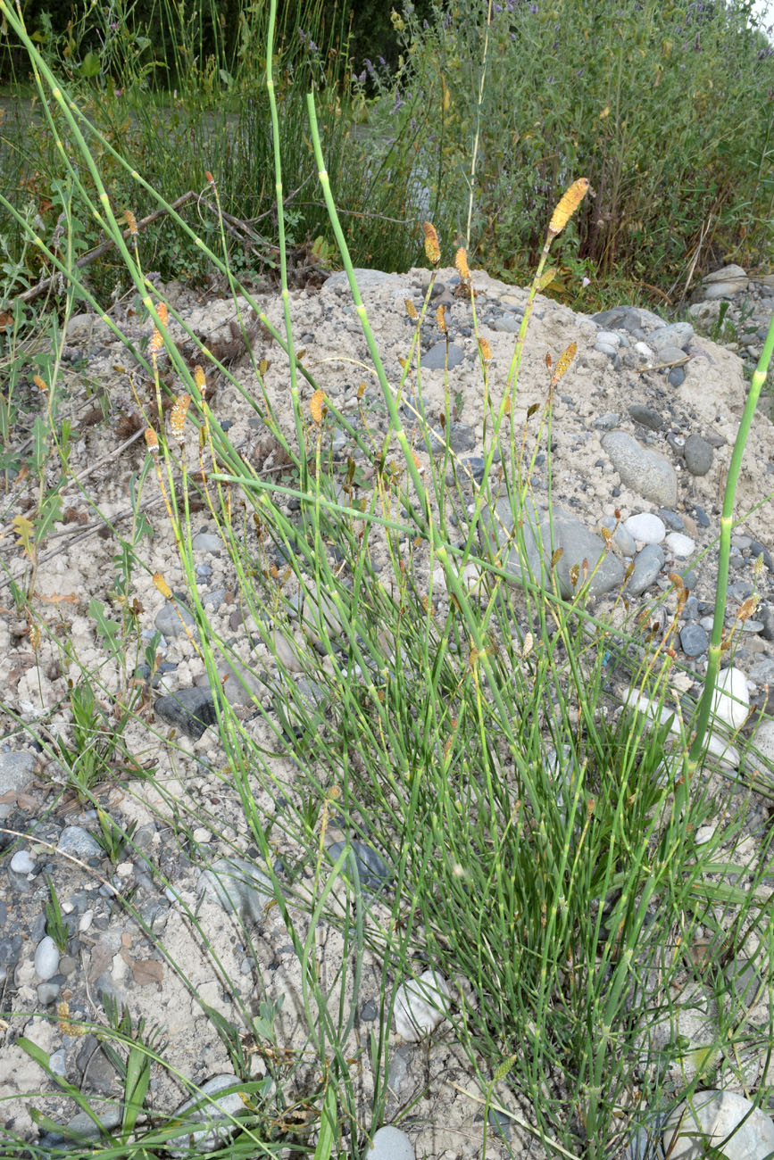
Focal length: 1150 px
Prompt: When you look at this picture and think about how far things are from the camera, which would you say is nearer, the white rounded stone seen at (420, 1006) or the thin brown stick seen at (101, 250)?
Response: the white rounded stone

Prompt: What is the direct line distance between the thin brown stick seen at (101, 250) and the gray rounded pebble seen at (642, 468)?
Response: 0.589 metres

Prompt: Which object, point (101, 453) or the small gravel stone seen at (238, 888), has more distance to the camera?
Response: point (101, 453)

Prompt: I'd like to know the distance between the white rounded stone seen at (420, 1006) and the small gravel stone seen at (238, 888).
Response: 0.151 metres

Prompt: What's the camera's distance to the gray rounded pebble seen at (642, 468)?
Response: 1.124 metres

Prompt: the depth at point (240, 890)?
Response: 0.808 metres

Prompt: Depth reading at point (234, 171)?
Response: 1.431 metres

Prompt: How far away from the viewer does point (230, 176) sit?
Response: 1.435 metres

